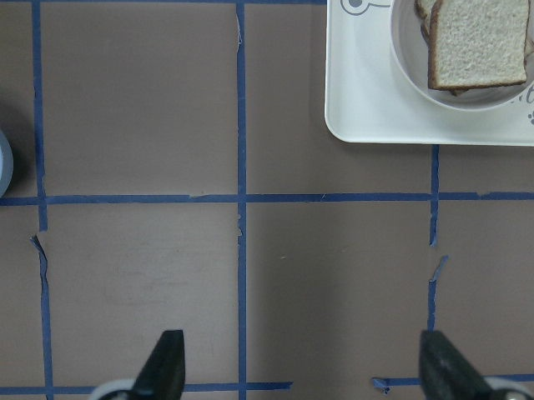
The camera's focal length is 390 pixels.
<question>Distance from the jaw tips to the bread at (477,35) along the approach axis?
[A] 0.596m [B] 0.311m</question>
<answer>[B]</answer>
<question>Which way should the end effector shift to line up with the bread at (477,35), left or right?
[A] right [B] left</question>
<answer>[A]</answer>
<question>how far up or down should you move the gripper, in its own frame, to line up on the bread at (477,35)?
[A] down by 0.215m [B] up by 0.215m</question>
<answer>[B]</answer>
